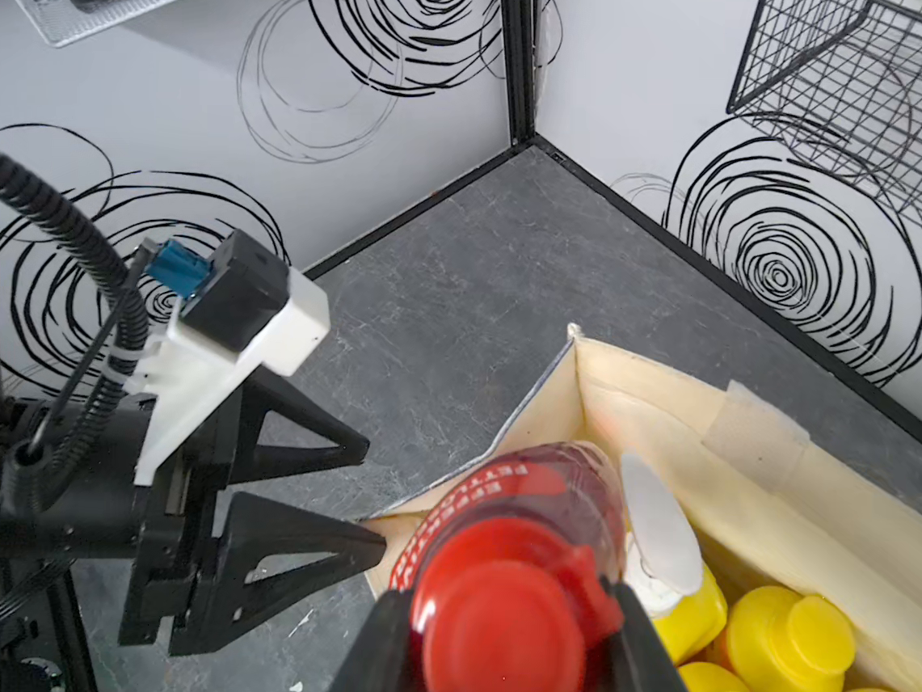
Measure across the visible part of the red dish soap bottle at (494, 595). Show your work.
True span ≈ 3.0 cm
Opposite edges: (413, 593), (612, 598)
Apparent span = √((612 - 413)² + (598 - 593)²) = 199 px
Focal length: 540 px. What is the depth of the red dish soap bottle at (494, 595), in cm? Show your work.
Distance = focal length × true span / apparent span = 540 × 3.0 / 199 = 8.1 cm
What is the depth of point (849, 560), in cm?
25.7
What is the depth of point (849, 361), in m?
0.596
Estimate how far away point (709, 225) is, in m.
0.670
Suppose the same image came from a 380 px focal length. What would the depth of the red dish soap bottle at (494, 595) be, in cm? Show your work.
Distance = focal length × true span / apparent span = 380 × 3.0 / 199 = 5.7 cm
